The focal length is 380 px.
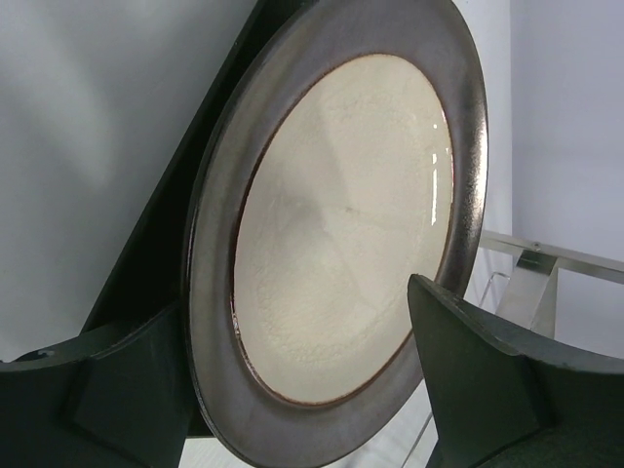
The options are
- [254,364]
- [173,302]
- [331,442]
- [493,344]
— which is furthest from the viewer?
[331,442]

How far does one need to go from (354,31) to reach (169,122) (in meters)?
0.073

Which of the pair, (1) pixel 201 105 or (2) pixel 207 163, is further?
(1) pixel 201 105

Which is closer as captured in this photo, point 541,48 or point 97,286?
point 97,286

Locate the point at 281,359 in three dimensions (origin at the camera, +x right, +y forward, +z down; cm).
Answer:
(-1.4, 16.7, 5.2)

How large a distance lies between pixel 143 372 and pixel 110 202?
0.214 ft

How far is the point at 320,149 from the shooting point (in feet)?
0.519

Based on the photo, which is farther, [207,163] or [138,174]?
[138,174]

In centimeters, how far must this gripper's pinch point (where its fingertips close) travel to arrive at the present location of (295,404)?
6.0

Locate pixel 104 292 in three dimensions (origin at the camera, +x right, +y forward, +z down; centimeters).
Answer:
(-7.2, 13.0, 1.8)

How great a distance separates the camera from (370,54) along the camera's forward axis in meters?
0.149

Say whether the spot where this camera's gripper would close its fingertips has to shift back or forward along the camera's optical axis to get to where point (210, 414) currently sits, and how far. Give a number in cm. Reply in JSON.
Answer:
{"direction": "back", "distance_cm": 2.9}

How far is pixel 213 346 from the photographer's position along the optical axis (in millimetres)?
117

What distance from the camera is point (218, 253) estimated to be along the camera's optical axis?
0.361 feet

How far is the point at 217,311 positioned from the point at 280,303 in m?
0.050

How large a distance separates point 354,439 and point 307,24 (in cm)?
19.4

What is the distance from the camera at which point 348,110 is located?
0.160 m

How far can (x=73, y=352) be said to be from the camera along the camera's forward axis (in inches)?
2.94

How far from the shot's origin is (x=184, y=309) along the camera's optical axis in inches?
4.12

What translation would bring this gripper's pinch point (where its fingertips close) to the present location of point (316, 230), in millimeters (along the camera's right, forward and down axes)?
(3, 23, -21)

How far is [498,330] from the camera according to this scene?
0.295 ft

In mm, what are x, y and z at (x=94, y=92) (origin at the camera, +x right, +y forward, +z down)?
(-68, 117, -46)

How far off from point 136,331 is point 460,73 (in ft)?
0.623

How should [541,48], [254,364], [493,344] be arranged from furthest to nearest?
1. [541,48]
2. [254,364]
3. [493,344]

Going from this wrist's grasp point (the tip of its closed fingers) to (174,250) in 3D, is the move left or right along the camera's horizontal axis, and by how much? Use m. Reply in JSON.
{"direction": "left", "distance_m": 0.050}

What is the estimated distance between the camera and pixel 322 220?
0.174 m
